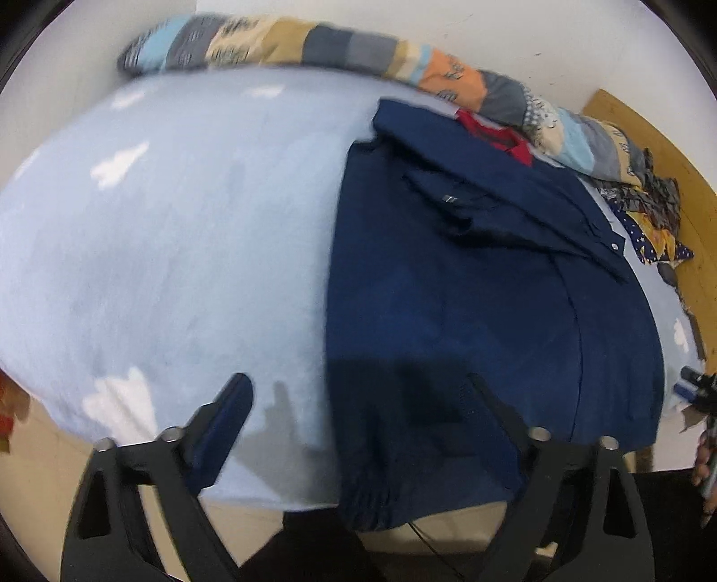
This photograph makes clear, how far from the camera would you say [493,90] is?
1.658 feet

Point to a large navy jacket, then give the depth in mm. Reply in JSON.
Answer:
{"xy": [471, 305], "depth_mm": 190}

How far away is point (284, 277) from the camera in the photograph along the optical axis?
7.07 inches

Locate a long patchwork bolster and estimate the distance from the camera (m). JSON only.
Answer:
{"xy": [403, 67], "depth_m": 0.499}

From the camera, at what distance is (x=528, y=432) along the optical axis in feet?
0.213

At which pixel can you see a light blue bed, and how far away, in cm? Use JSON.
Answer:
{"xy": [179, 251], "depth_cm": 17.2}

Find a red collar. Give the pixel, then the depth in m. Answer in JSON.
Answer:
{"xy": [507, 139], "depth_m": 0.470}

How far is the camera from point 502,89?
49.8 centimetres

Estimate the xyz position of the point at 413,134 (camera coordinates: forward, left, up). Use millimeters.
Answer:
(305, -73, 215)

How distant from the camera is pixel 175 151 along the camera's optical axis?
24.0 cm

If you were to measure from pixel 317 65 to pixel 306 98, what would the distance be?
0.290 metres

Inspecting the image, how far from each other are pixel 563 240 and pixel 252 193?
1.247 feet

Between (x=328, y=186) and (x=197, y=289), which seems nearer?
(x=197, y=289)

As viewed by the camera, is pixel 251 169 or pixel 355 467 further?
pixel 251 169

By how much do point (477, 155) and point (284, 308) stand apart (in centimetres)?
36.9

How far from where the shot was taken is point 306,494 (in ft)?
0.392

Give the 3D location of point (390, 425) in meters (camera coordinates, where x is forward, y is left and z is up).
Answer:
(0.144, -0.019, -0.070)

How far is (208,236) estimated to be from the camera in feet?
0.603

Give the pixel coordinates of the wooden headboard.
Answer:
(672, 148)

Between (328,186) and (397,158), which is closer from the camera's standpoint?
(328,186)

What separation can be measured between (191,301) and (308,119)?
30.7 centimetres

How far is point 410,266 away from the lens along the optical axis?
19.0 cm
